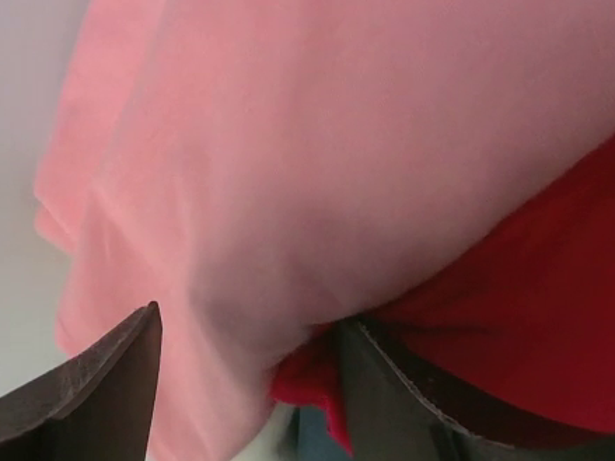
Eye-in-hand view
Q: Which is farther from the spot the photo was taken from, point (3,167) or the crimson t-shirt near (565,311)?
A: That would be point (3,167).
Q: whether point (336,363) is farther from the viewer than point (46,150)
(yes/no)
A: No.
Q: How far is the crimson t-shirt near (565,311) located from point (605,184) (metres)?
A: Around 0.03 meters, point to point.
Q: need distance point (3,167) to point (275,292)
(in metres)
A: Around 0.17 meters, point to point.
